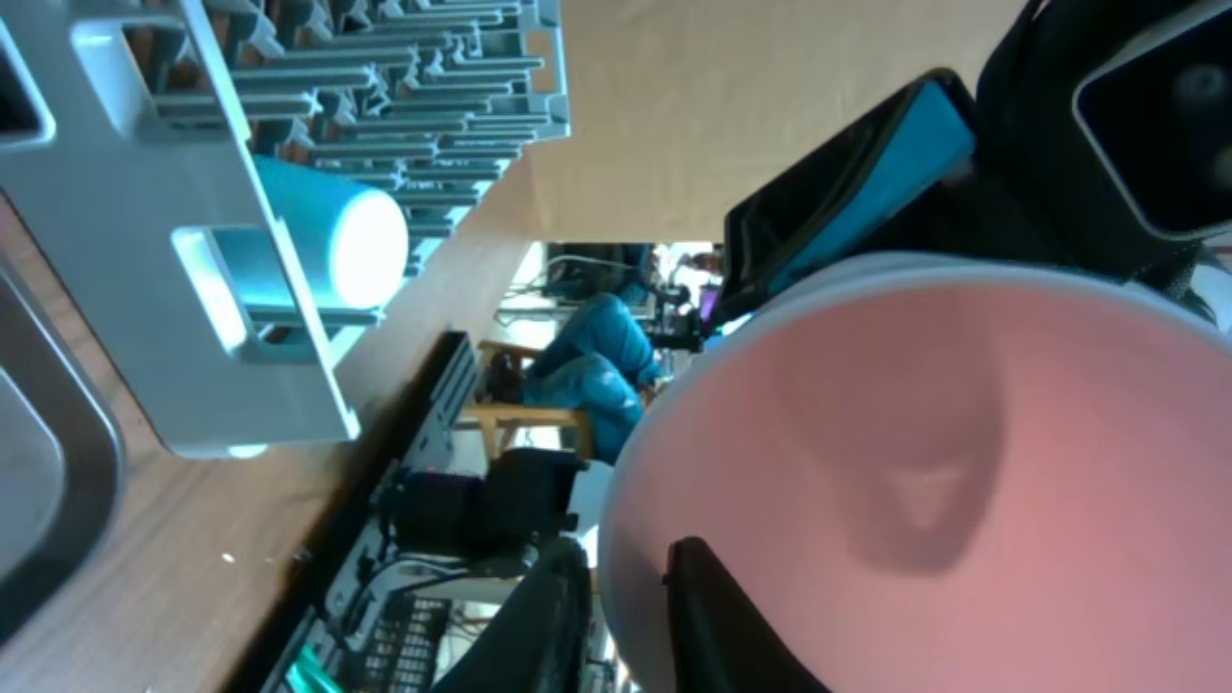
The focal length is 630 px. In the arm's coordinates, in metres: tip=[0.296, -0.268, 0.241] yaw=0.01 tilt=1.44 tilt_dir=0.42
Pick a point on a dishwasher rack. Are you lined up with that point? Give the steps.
Dishwasher rack: at (118, 54)
Where the gripper would land if lowered vertically: (611, 568)
Offset right in the picture ≈ 0.094 m, after correcting for the viewing angle (in raw pixels, the point is left of the landing spot)
Offset up in the picture ≈ 0.124 m
Picture right, in the arm's axes = (cos(yaw), sin(yaw)) = (cos(0.01), sin(0.01)) = (1.000, 0.010)
Picture up, in the arm's axes = (-sin(yaw), cos(yaw)) = (-0.010, 1.000)
Move = offset right * picture right + offset up * picture up = 0.094 * (1.000, 0.010) + 0.124 * (-0.010, 1.000) = (0.093, 0.125) m
Target = tip + move = (0.296, -0.268) + (0.093, 0.125) = (0.389, -0.143) m
Length of the move = sqrt(0.093^2 + 0.125^2) = 0.156 m
Lined up (within 0.02 m)? 0.156 >= 0.02, so no
